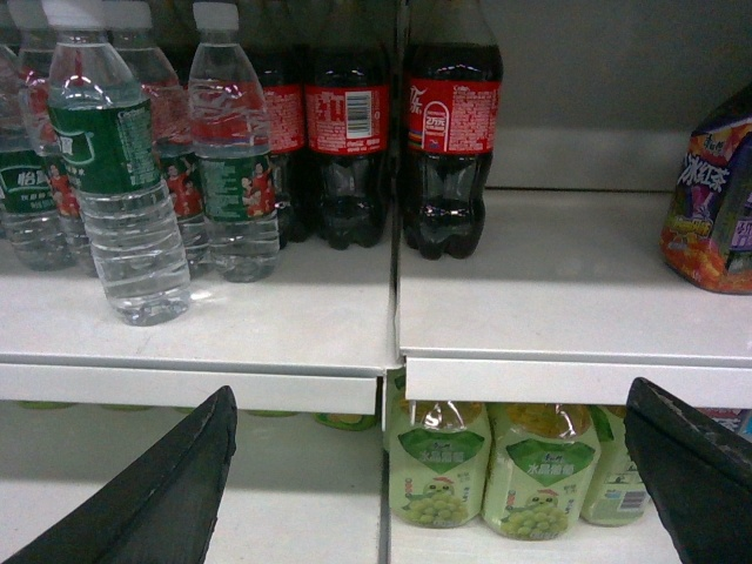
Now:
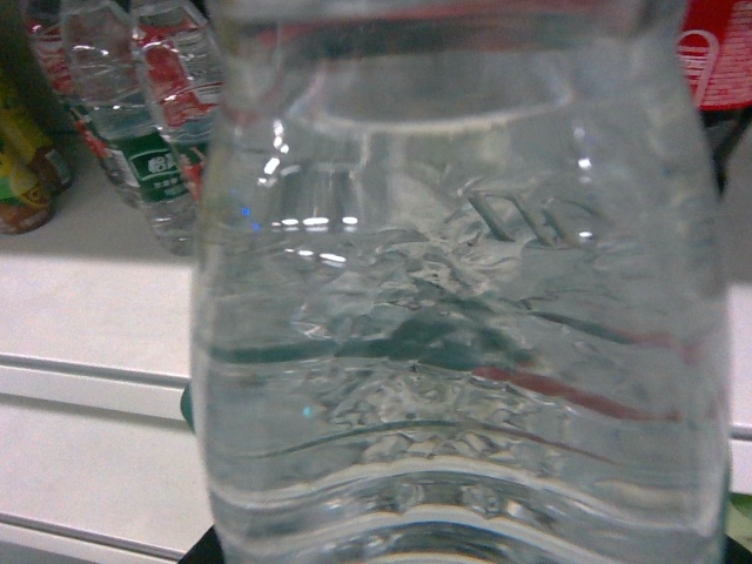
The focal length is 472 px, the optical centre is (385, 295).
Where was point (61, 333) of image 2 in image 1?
out of view
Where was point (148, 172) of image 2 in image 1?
[17, 184]
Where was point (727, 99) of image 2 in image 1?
[463, 147]
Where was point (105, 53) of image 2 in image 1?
out of view
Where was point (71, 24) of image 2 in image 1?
out of view
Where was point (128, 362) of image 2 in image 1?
out of view
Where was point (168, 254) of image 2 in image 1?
[27, 269]
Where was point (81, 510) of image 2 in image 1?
out of view
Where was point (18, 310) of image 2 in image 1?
out of view
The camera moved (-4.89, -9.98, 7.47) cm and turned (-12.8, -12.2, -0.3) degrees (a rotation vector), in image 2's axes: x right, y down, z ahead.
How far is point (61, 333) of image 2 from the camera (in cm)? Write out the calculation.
Same point in image 1: out of view, so can't triangulate
Depth ≈ 37.7 cm
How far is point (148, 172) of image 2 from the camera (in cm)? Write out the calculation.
Same point in image 1: (17, 184)
Lens distortion: small
Corrected for the turn = (17, 184) rotated by (12.8, 12.2, 0.3) degrees = (138, 86)
Parallax in y = 86 − 172 = -86 px
Pixels from centre = 86 − 295 = -209 px
Depth = (focal length × move down − pixels from centre × move ahead) / parallax = (472 × (-9.98) − (-209) × 7.47) / (-86) = (-4710.56 − (-1561.23)) / (-86) = -3149.33 / (-86) = 36.6 cm
